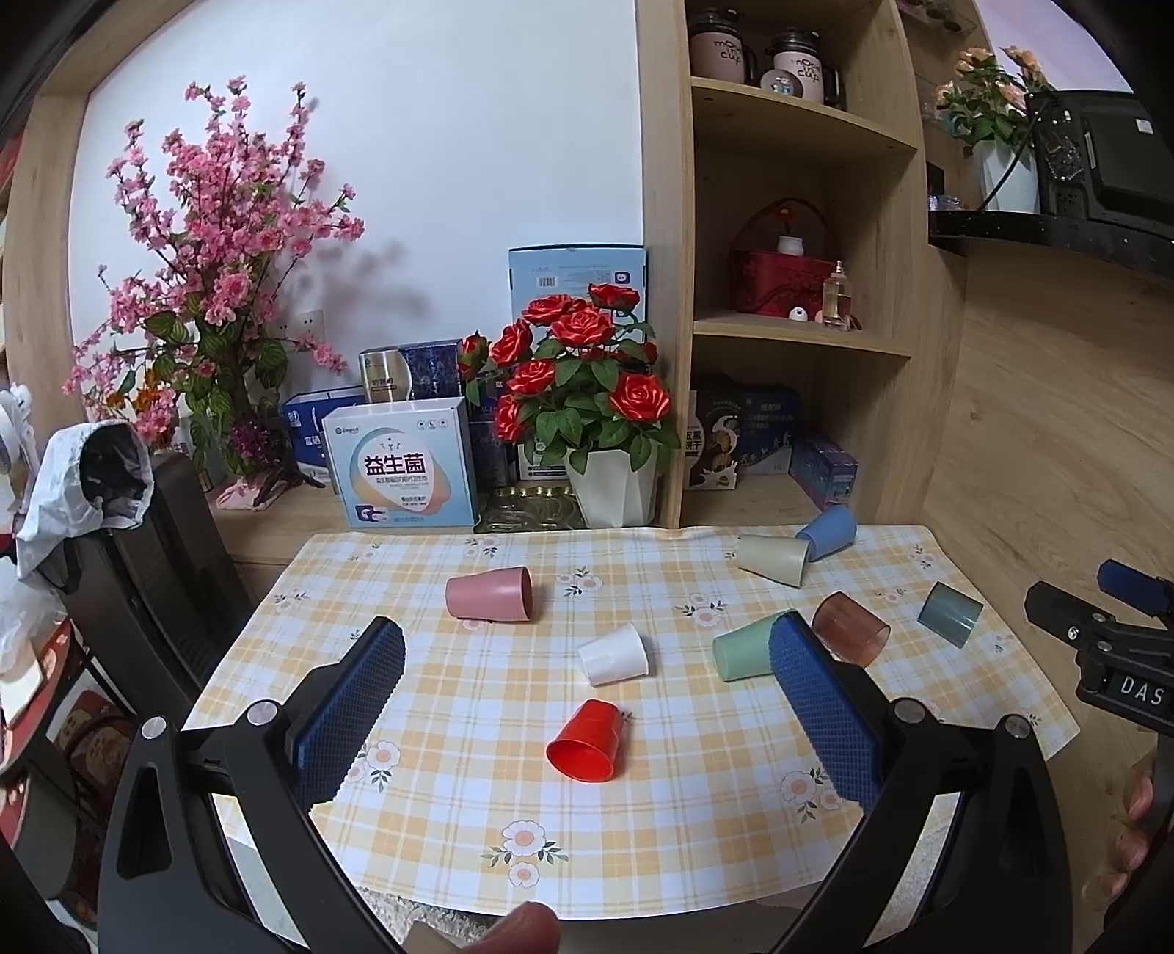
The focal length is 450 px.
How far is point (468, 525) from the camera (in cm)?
84.2
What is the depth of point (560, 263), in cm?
81.2
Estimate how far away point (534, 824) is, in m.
0.33
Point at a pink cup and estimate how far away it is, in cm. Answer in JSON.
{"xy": [499, 594], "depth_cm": 54.6}
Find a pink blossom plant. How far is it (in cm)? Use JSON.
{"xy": [246, 220], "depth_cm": 61.0}
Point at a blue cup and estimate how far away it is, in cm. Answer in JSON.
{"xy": [833, 528], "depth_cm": 66.4}
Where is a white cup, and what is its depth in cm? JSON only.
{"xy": [617, 657], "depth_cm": 46.1}
